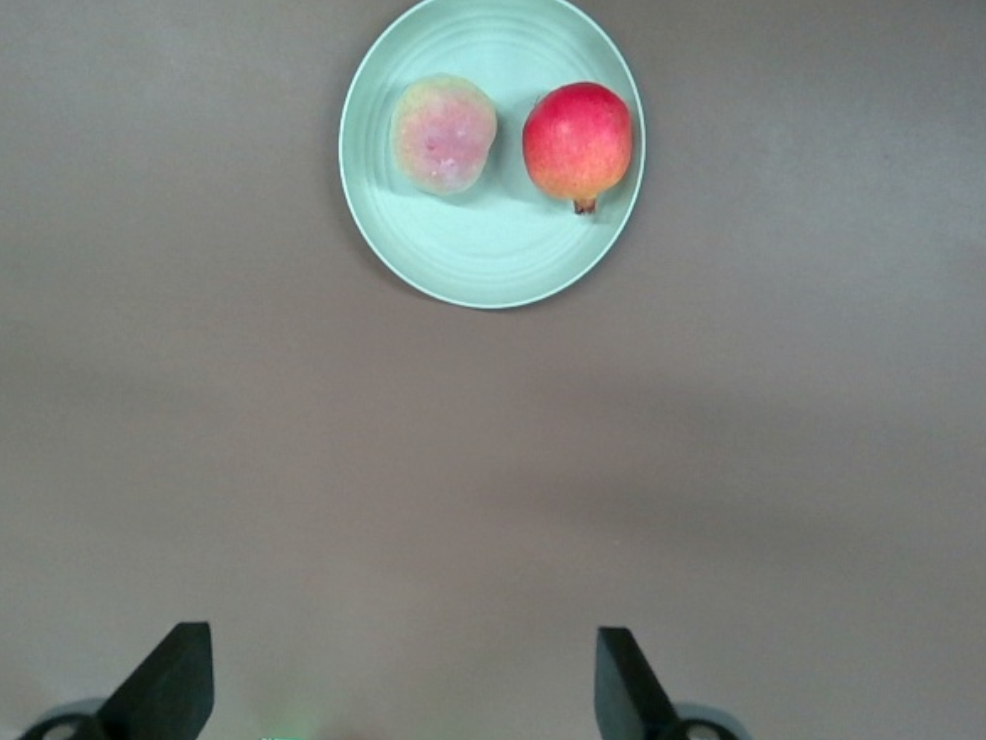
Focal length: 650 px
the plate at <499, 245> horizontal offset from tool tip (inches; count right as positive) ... 2
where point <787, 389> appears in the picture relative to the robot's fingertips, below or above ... above
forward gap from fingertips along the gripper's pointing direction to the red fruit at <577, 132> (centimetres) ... 29
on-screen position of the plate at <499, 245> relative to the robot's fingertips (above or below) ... above
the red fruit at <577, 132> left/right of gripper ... right
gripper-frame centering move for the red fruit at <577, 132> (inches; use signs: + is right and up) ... 4, 8
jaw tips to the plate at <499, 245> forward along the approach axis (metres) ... 0.37
